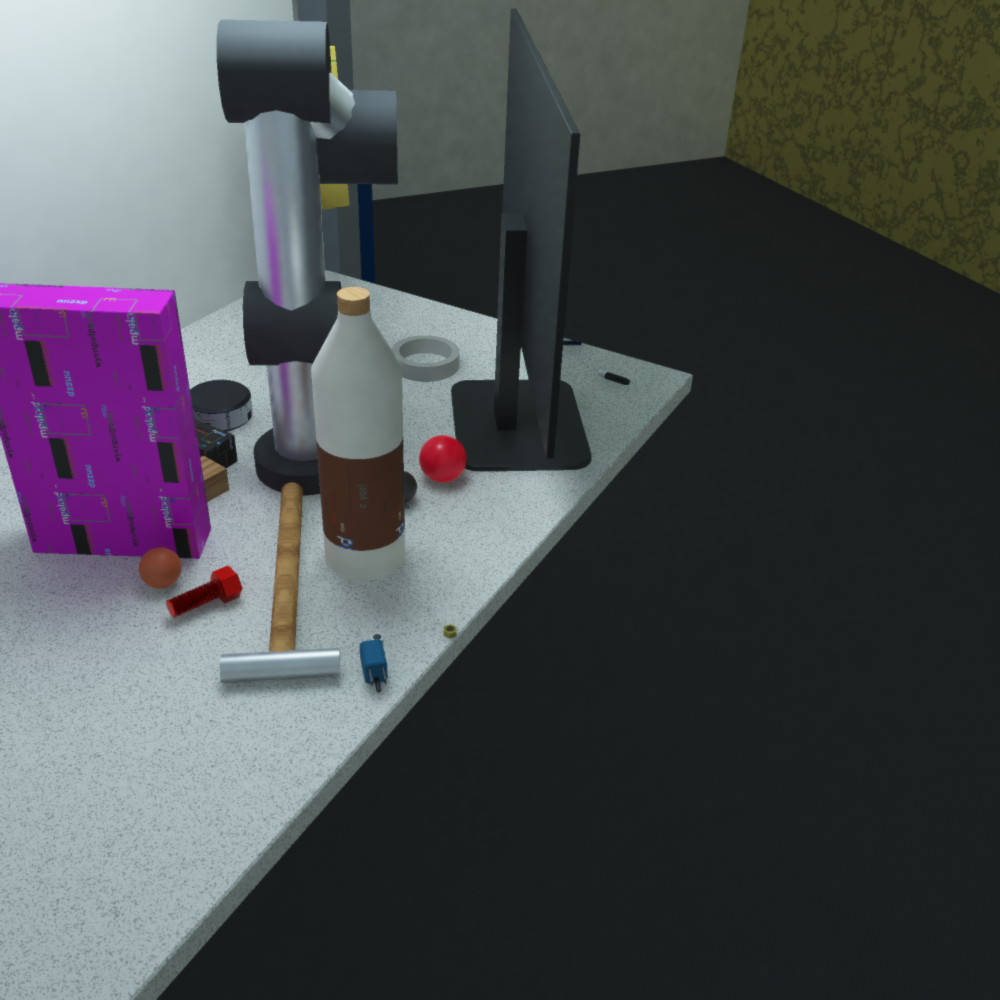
Question: The surface at (x=888, y=562) or the bolt near (x=210, y=591), which one's closer?
Answer: That's the bolt near (x=210, y=591).

Question: How much more distant from the viewpoint is the can near (x=222, y=404) than the plug near (x=373, y=663), in metres? No need to be exact.
Answer: By about 0.4 m.

Question: ok so the bottle near (x=360, y=443) and the surface at (x=515, y=266), which one is further away from the camera in this shot
Answer: The surface at (x=515, y=266) is the farther one.

Question: I'd like to know how much farther the surface at (x=419, y=493) is than the surface at (x=393, y=488) from where the camera is. I need it in metres. No need to be exact.
Answer: Roughly 0.2 m farther from the camera.

Question: Check whether the distance from the camera to the surface at (x=310, y=475) exceeds 1 m. Yes or no?
Answer: yes

Question: Estimate the camera's range to the surface at (x=227, y=481). I need it in metres. No need to be exact.
Answer: 1.2 m or so.

